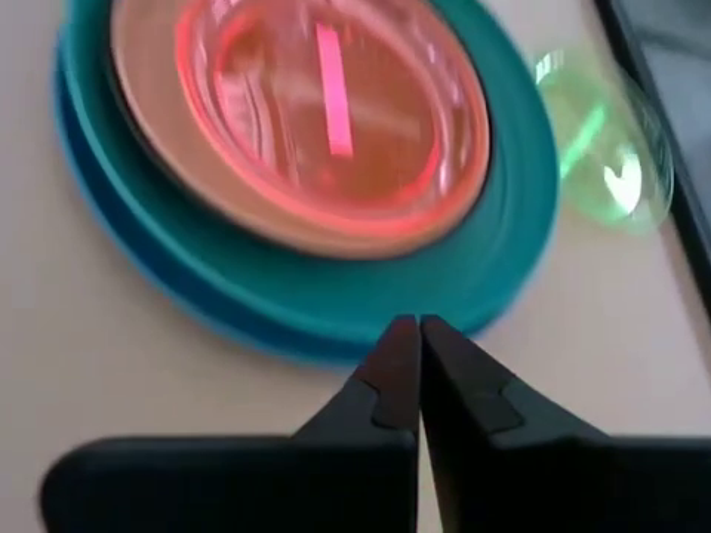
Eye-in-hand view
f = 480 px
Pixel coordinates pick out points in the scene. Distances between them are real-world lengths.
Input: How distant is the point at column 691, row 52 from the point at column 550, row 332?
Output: Around 289.0 cm
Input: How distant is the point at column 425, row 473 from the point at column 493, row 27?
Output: Around 26.4 cm
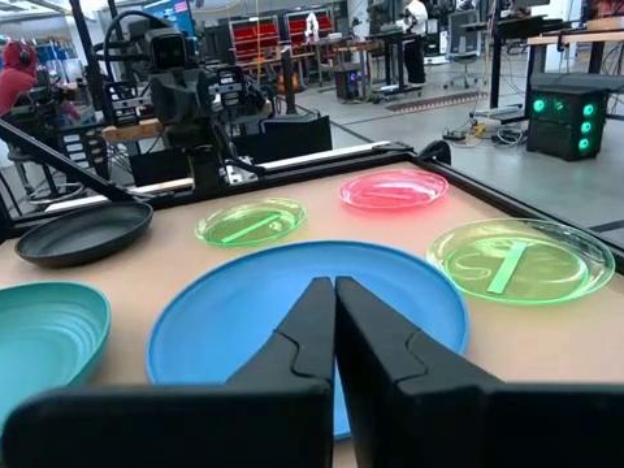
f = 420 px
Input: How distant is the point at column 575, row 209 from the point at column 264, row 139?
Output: Around 172.2 cm
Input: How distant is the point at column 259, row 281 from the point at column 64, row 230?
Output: Around 40.6 cm
